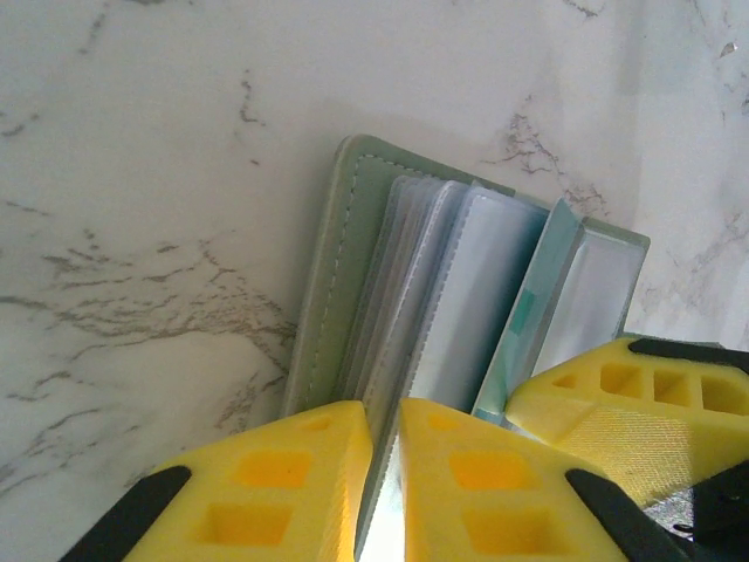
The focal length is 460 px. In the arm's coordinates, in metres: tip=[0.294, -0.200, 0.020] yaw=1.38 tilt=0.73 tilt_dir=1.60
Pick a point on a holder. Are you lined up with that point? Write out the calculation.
Holder: pixel (351, 269)
Spot straight below the gripper: (374, 419)
Gap right in the image ≈ 0.000 m
Gap up in the image ≈ 0.032 m
Image right, in the arm's axes = (cos(yaw), sin(yaw)) = (cos(1.38), sin(1.38)) = (0.190, 0.982)
Image up, in the arm's axes = (-sin(yaw), cos(yaw)) = (-0.982, 0.190)
Move = gap right · image right + gap up · image up = 0.000 · (0.190, 0.982) + 0.032 · (-0.982, 0.190) = (-0.031, 0.006) m
Target = tip + move = (0.294, -0.200) + (-0.031, 0.006) = (0.263, -0.194) m
Distance to move = √((-0.031)² + 0.006²) = 0.032 m
Lined up (within 0.02 m)? 0.032 ≥ 0.02, so no
